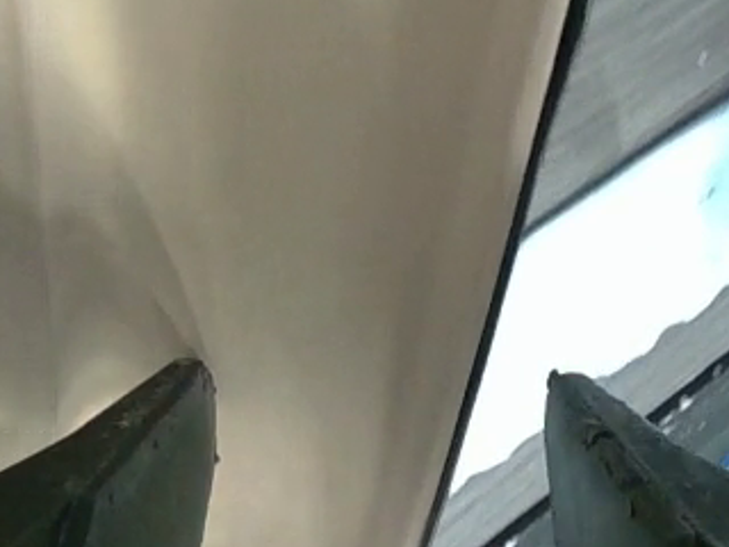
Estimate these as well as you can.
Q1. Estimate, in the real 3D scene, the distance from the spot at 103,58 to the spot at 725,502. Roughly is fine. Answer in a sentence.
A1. Taking depth into account, the spot at 103,58 and the spot at 725,502 are 0.09 meters apart.

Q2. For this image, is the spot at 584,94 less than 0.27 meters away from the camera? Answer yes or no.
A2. yes

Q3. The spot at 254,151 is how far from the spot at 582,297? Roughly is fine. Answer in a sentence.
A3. The real-world distance between the spot at 582,297 and the spot at 254,151 is approximately 0.11 meters.

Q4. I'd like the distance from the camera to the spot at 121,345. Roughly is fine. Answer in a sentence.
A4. In this image, the depth of the spot at 121,345 is roughly 0.15 meters.

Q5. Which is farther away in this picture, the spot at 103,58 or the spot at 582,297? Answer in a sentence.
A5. Checking the spot at 103,58 against the spot at 582,297, the farther from the camera turns out to be the spot at 582,297.

